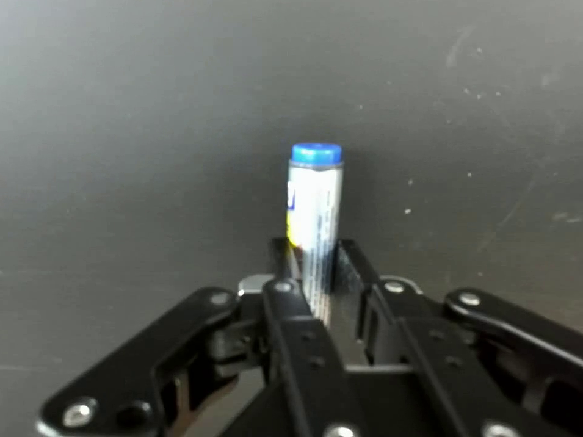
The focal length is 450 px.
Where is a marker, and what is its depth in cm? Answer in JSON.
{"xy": [315, 176], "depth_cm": 15.6}
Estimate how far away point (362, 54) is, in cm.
17.0
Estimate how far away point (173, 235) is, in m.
0.20
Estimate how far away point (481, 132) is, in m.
0.18
